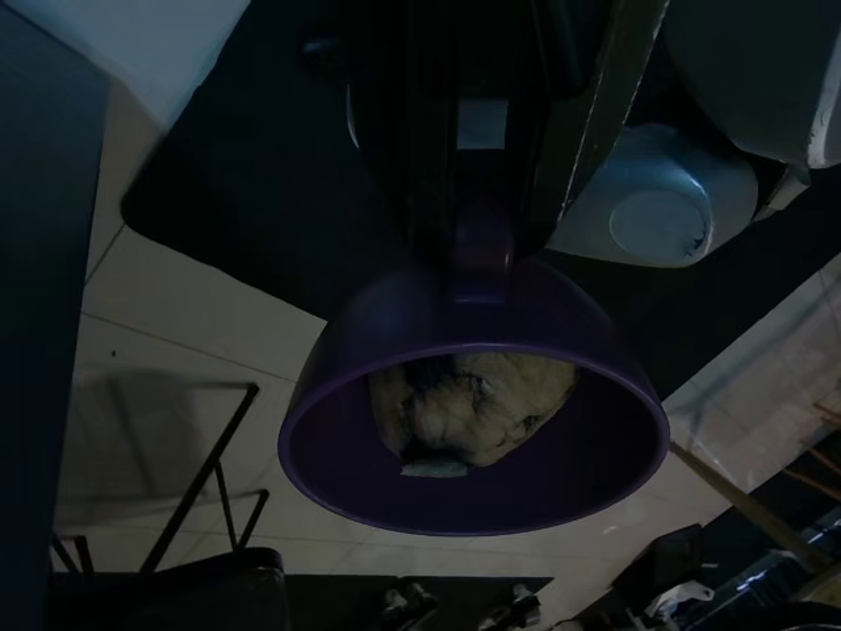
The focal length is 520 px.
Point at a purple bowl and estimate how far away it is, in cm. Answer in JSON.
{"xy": [602, 446], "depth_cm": 14.1}
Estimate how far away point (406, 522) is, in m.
0.152
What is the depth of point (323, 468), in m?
0.141
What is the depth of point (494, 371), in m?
0.119
